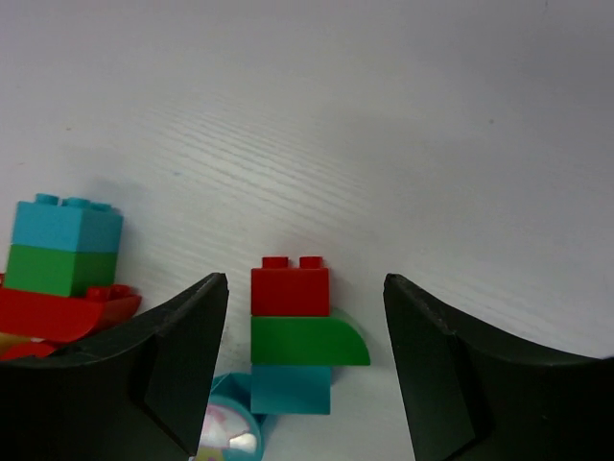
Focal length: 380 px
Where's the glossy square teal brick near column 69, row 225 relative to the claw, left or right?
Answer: I'm going with left.
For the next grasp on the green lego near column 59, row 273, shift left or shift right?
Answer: Confirmed: left.
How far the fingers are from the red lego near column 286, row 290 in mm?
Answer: The fingertips are 8 millimetres from the red lego near column 286, row 290.
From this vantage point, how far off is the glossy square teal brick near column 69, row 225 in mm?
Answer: 162 millimetres from the camera.
